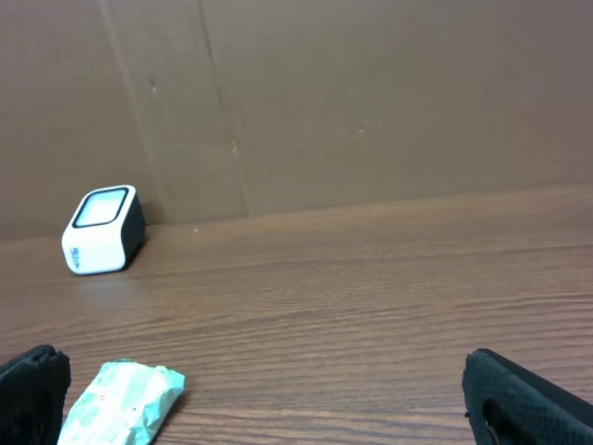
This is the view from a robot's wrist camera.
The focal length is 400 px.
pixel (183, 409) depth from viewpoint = 12.6 inches
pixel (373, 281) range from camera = 17.4 inches
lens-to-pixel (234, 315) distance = 16.6 inches
